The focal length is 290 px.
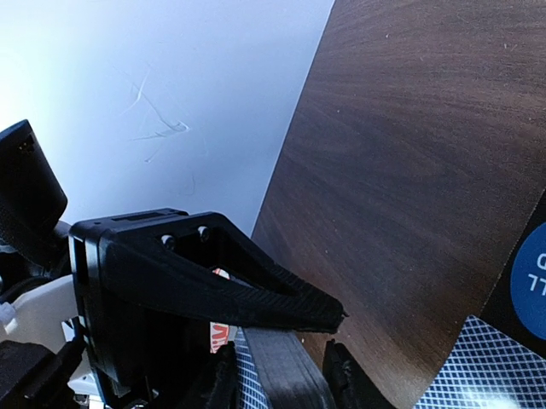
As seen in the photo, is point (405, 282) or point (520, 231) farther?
point (405, 282)

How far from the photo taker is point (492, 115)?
116 millimetres

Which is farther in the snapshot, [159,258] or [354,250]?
[354,250]

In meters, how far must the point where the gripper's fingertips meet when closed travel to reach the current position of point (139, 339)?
0.059

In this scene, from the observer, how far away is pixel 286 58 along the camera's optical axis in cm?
39.3

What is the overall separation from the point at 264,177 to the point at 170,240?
374 millimetres

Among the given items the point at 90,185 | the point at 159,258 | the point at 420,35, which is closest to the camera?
the point at 159,258

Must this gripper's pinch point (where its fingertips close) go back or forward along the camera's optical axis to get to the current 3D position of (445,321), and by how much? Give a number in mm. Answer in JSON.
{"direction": "forward", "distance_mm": 28}

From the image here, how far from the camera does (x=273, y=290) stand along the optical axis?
0.105 meters

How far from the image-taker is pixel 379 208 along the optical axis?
18.8 centimetres

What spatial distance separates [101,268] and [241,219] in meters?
0.403

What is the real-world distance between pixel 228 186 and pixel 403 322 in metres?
0.361

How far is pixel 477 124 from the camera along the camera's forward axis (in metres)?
0.125

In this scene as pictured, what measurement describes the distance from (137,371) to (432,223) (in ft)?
0.540

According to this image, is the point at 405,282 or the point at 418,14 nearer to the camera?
the point at 405,282

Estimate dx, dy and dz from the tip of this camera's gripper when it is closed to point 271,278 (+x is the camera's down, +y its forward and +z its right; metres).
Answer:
(-0.026, 0.015, -0.004)

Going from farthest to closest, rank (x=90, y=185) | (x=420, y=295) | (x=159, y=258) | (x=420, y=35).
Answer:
(x=90, y=185) > (x=420, y=35) > (x=420, y=295) > (x=159, y=258)

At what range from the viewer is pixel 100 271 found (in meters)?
0.085

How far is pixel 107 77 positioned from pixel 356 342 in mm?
434

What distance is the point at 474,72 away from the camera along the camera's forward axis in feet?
0.419

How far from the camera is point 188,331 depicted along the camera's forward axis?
0.417ft

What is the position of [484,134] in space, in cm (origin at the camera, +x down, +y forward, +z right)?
(-3.5, 12.1, 10.7)

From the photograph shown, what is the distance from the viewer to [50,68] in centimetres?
30.1

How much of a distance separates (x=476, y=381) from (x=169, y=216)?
0.158 meters

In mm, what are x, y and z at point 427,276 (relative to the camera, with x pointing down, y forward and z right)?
(40, 139, 82)

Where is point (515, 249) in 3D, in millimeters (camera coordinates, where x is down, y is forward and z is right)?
(20, 94, 102)

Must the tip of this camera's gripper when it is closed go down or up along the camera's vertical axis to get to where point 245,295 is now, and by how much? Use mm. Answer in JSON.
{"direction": "up", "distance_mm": 27}
